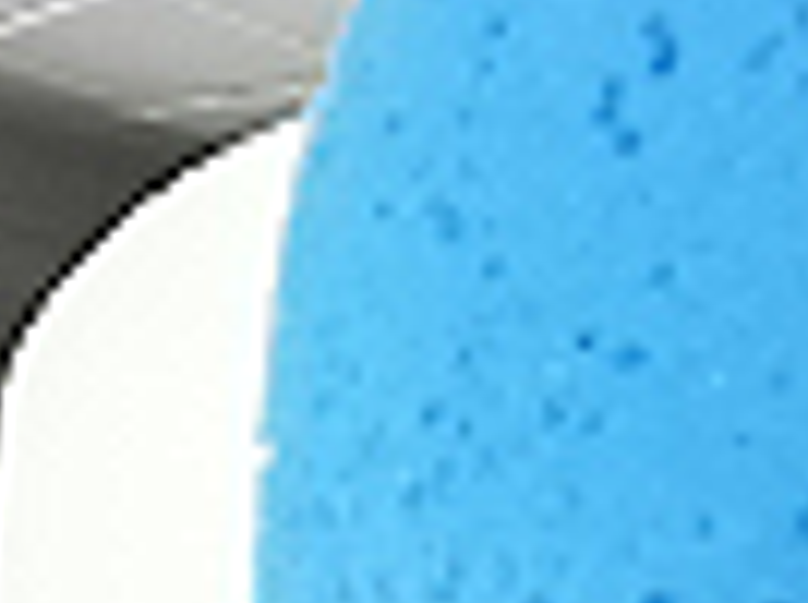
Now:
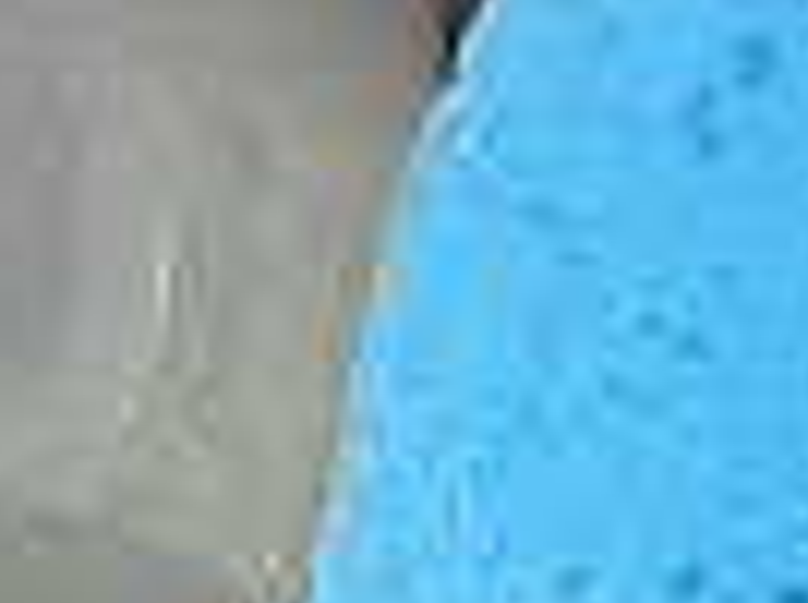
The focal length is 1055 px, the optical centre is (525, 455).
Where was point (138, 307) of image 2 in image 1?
out of view
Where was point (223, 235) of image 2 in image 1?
out of view
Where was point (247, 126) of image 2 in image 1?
out of view
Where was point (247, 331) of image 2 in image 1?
out of view
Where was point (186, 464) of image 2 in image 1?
out of view
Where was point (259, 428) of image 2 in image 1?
out of view
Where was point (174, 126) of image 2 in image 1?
out of view
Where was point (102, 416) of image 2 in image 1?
out of view
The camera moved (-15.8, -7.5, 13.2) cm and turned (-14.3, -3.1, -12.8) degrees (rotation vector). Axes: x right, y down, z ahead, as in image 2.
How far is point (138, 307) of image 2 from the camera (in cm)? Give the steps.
Same point in image 1: out of view, so can't triangulate
Depth by eye ≈ 29.7 cm
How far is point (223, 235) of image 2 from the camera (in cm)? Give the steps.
Same point in image 1: out of view, so can't triangulate
Depth by eye ≈ 30.6 cm
